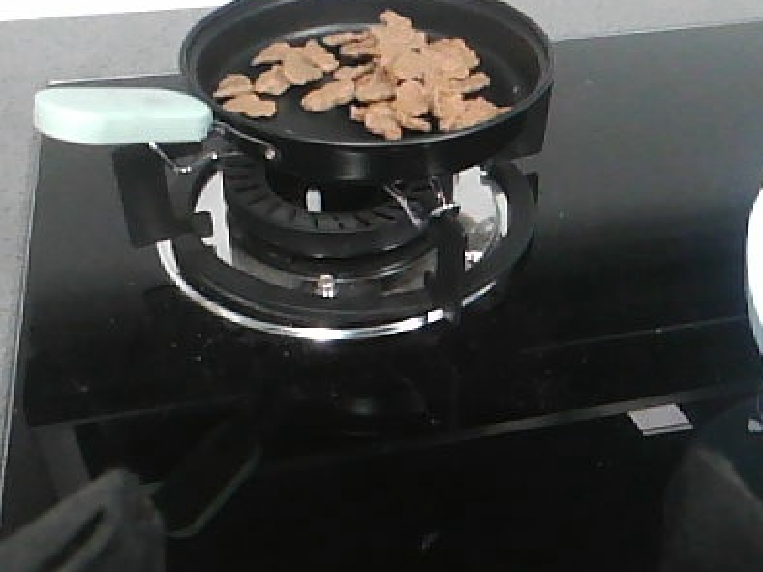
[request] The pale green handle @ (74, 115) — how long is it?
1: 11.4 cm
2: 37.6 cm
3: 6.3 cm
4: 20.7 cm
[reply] 3
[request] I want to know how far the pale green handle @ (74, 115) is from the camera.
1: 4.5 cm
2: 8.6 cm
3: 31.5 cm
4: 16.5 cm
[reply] 3
